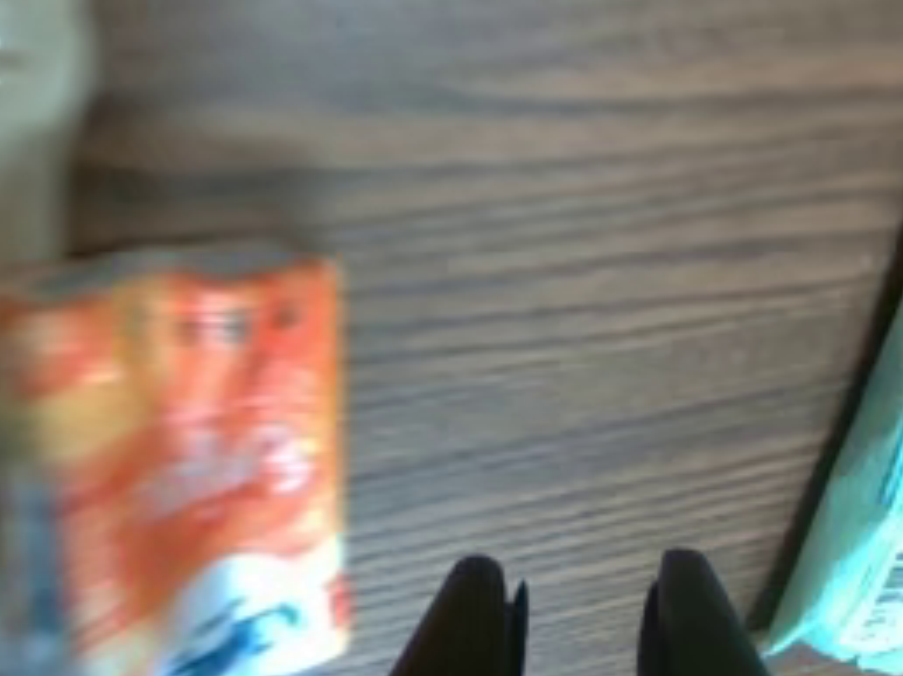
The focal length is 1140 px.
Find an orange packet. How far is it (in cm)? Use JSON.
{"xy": [176, 345], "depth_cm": 17.2}
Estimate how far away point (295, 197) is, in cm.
20.2
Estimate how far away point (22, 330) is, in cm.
15.8
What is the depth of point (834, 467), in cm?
25.4
